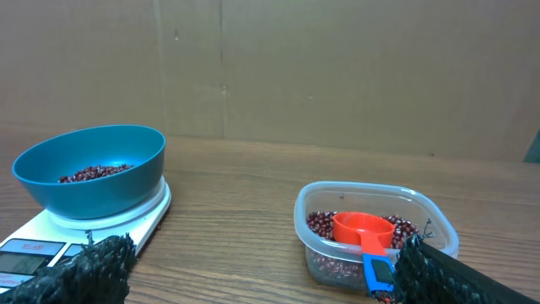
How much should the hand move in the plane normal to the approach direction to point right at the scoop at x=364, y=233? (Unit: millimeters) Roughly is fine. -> 95 mm right, 114 mm down.
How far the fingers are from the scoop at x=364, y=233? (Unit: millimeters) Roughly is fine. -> Roughly 204 mm.
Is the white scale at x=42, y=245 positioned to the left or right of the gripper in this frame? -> Left.
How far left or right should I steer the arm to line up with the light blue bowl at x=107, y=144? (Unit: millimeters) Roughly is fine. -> 250 mm left.
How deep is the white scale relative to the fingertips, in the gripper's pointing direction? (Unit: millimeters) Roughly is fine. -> Roughly 162 mm.
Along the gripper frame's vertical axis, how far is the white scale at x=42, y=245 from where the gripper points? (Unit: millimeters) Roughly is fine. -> 154 mm down.
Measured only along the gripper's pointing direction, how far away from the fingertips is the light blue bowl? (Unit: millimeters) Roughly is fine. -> Roughly 313 mm.
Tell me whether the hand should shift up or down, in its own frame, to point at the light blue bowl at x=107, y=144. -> Down.
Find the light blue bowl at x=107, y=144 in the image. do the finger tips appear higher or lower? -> Lower.
